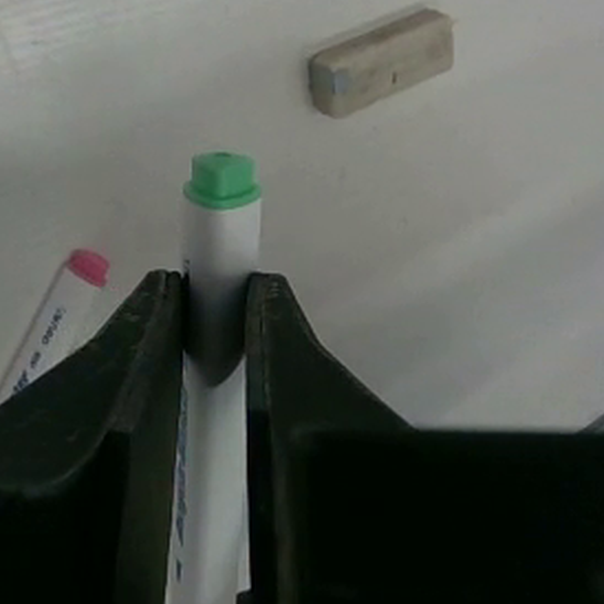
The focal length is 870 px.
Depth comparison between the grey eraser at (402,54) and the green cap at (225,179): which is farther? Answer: Probably the grey eraser.
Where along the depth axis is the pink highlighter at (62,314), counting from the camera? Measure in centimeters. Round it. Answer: It's roughly 26 centimeters from the lens.
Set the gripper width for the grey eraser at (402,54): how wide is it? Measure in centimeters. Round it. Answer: About 2 centimeters.
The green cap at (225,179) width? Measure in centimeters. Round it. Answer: Close to 1 centimeter.
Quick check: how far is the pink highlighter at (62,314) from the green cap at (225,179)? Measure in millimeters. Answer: Roughly 139 millimeters.
